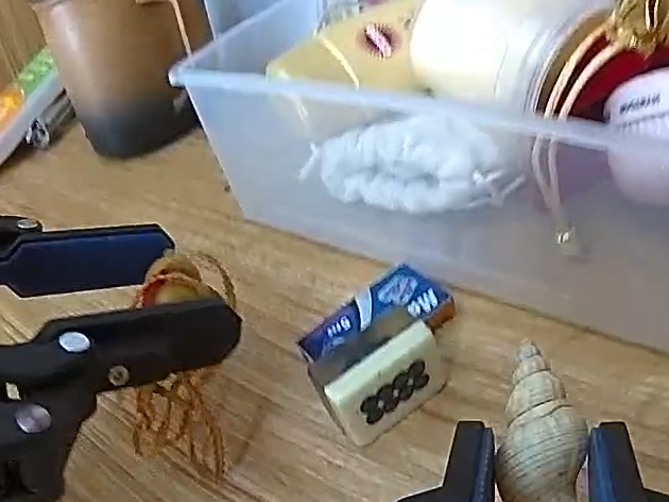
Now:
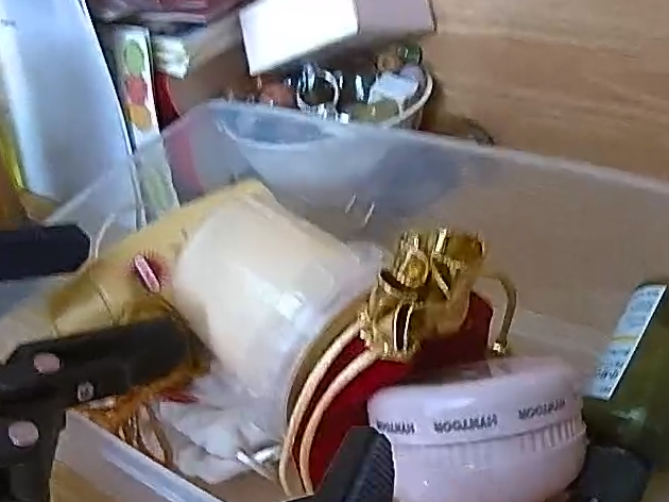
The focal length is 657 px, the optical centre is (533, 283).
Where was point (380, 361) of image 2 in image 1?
[625, 51]
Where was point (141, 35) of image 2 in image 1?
out of view
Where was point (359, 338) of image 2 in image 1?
[604, 38]
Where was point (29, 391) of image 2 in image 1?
on the gripper
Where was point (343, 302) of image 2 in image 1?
[589, 15]
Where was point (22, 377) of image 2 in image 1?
on the gripper
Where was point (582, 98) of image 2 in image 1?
out of view
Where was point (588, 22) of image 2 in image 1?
out of view
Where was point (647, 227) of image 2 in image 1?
out of view
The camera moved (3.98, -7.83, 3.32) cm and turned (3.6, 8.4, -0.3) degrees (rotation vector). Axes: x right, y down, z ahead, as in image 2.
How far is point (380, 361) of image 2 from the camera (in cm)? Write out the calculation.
In image 1: (625, 51)
Lens distortion: too large to triangulate
Depth by eye ~ 16.7 cm
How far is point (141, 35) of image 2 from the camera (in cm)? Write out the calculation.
In image 1: out of view, so can't triangulate
Depth by eye ~ 25.6 cm
